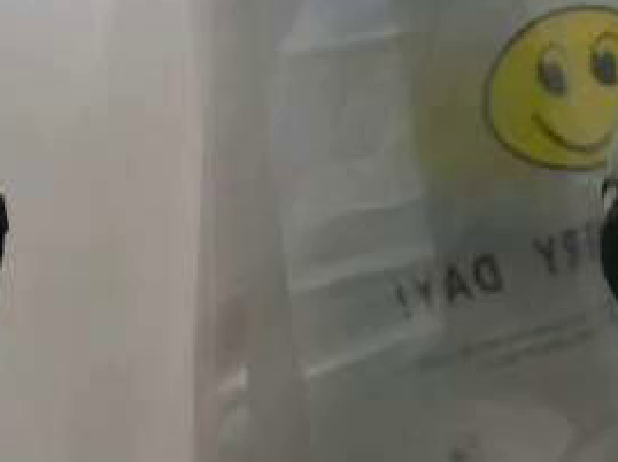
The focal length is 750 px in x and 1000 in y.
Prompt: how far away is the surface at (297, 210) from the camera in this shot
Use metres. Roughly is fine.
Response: 0.41 m.

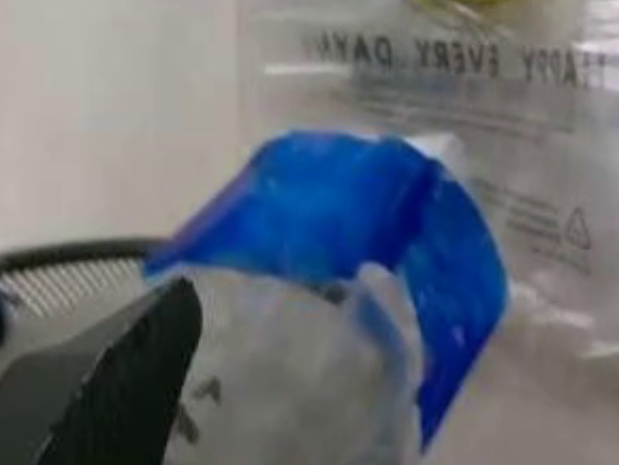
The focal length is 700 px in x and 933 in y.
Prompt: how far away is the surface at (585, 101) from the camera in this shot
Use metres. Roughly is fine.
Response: 0.35 m.

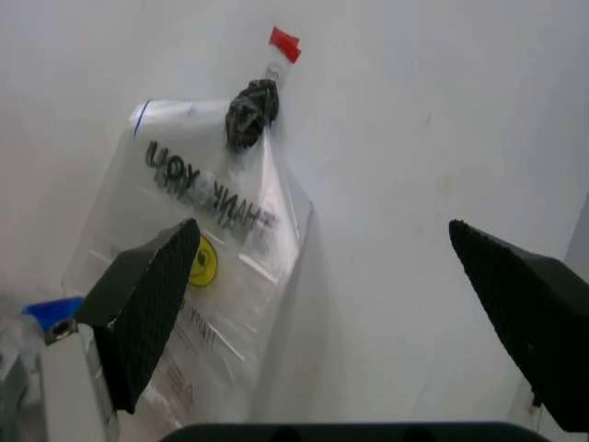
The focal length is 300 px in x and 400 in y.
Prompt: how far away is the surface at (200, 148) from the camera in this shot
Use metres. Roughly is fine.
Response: 0.50 m.

